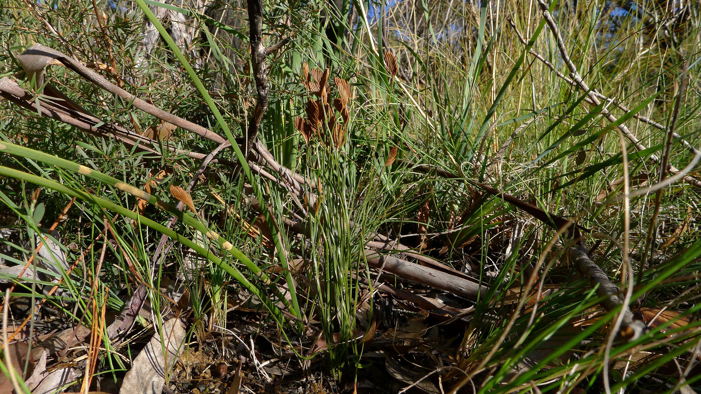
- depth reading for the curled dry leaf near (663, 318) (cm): 49.8
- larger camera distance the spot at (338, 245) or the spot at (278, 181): spot at (278, 181)
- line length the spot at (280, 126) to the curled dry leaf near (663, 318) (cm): 51.6
